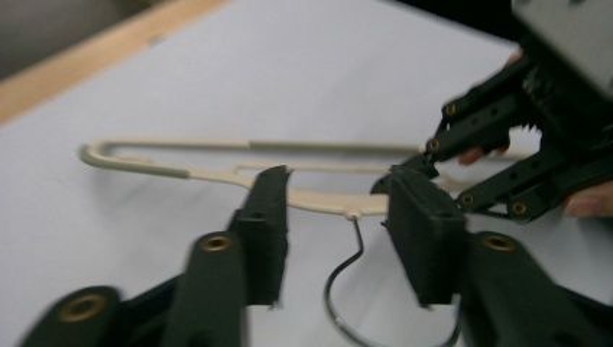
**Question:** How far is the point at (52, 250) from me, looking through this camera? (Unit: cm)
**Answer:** 22.4 cm

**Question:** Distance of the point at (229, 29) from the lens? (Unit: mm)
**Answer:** 392 mm

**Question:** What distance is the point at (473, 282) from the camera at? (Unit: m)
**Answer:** 0.063 m

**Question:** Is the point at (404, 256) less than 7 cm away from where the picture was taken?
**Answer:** Nope

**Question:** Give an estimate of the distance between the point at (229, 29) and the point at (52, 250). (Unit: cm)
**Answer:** 30.2 cm

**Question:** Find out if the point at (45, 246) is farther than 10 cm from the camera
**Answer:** Yep

